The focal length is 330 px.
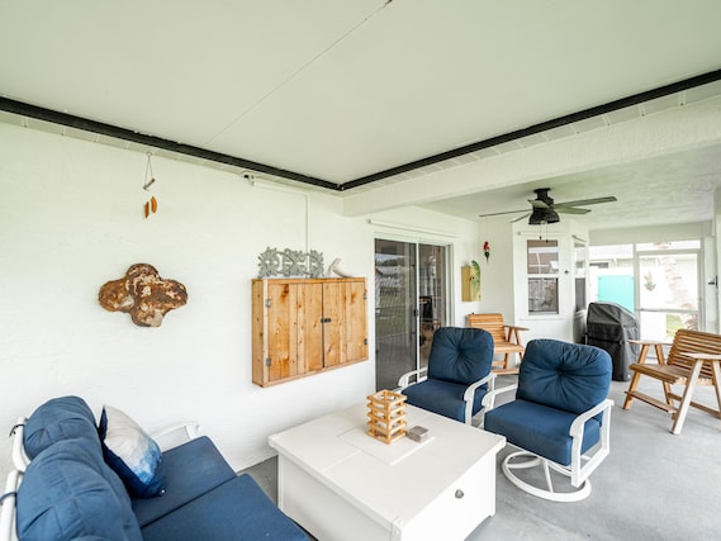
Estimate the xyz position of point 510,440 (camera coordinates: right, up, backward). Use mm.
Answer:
(1086, -1231, -2403)

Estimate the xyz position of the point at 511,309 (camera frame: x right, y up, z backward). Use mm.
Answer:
(2402, -624, -5268)

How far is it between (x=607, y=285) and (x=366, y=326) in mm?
6199

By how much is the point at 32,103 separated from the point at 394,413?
8.73ft

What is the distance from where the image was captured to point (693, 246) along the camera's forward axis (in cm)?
599

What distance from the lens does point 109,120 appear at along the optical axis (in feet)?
6.33

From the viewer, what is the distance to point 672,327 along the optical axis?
6166 millimetres

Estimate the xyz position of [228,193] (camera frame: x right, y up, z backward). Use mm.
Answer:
(-1074, 632, -2732)

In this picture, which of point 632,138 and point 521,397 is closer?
point 632,138

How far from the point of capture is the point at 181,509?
158 centimetres

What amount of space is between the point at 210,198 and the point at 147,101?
3.15 ft

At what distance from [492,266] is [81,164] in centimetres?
524

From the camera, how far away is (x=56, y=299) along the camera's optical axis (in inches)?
78.4

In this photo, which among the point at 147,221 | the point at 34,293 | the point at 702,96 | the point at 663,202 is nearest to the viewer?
the point at 702,96

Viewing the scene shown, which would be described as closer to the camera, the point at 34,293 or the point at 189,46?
the point at 189,46

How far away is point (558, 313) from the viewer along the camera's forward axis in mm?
5276

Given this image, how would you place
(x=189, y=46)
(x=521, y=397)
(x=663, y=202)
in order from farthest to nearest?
1. (x=663, y=202)
2. (x=521, y=397)
3. (x=189, y=46)

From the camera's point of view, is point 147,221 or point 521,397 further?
point 521,397

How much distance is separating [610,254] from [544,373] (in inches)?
228

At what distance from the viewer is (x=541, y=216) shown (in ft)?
12.4

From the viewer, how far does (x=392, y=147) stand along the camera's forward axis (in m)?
2.35

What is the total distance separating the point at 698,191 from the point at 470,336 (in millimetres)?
3275

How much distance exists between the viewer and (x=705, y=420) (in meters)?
3.45
